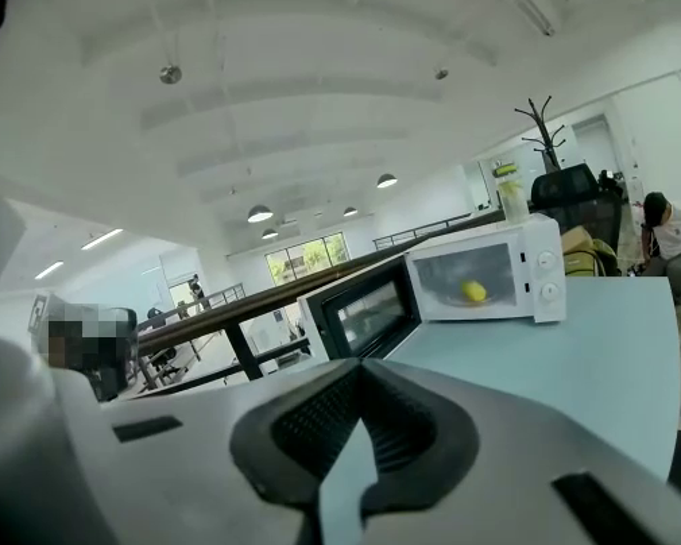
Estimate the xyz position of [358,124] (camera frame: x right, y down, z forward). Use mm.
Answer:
(303, -3124, 3680)

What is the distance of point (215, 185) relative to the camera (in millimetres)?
4017

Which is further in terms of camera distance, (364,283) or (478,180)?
(478,180)

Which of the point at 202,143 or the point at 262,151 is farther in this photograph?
the point at 262,151

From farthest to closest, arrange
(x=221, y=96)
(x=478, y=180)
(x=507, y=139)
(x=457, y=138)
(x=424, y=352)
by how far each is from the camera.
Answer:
(x=478, y=180) > (x=457, y=138) > (x=507, y=139) > (x=221, y=96) > (x=424, y=352)

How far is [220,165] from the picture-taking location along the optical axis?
3.540 metres

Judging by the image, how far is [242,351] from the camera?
723mm

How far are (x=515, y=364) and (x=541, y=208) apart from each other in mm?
943

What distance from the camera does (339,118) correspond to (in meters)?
3.368

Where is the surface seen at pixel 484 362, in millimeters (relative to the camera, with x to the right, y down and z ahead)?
(307, 203, 364)

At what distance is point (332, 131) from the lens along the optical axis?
3.696 m

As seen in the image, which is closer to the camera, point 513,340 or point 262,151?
point 513,340

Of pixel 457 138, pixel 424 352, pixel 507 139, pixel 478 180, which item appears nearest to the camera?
pixel 424 352

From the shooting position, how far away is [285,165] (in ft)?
14.087

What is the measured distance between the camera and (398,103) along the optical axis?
3233mm

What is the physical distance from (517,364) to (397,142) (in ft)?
18.912

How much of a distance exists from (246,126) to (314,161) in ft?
6.330

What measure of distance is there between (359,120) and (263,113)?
1941 mm

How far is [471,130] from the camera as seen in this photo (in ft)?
10.407

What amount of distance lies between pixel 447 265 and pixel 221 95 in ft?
11.607

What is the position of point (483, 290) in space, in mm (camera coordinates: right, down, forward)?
(403, 58, 496)

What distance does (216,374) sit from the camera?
69.4 centimetres

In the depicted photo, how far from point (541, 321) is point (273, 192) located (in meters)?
5.758
